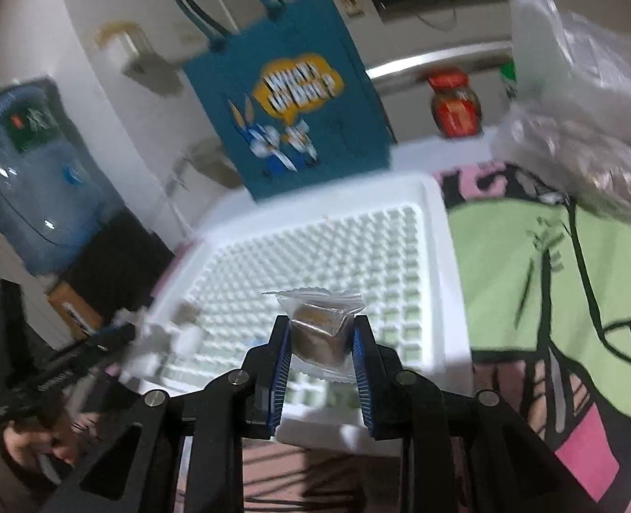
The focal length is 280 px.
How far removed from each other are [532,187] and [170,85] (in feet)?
2.41

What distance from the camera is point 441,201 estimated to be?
0.725 ft

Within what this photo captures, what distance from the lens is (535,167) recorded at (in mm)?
220

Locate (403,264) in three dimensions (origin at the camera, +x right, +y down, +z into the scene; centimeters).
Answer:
(7.1, 0.6, 22.0)

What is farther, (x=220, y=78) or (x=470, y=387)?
(x=220, y=78)

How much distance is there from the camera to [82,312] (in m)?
0.38

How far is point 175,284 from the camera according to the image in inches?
12.58

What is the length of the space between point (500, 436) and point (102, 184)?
0.73m

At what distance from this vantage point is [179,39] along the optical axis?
1.740 ft

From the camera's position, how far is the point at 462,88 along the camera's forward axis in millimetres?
319

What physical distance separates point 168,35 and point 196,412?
2.754ft

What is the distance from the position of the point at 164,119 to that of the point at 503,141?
0.64 meters

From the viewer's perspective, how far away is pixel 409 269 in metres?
0.21

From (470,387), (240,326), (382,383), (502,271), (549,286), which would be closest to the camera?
(382,383)

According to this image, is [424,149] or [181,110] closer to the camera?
[424,149]

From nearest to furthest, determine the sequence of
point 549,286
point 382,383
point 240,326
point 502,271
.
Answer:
point 382,383, point 549,286, point 502,271, point 240,326

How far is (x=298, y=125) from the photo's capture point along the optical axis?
0.40 m

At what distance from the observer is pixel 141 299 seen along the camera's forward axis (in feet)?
1.34

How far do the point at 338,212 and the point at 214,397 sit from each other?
0.27m

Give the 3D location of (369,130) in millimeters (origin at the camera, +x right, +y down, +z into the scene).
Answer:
(78, -182, 371)

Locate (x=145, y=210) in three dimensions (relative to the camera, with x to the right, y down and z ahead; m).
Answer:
(-0.393, -0.104, 0.557)

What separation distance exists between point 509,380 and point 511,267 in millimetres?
92
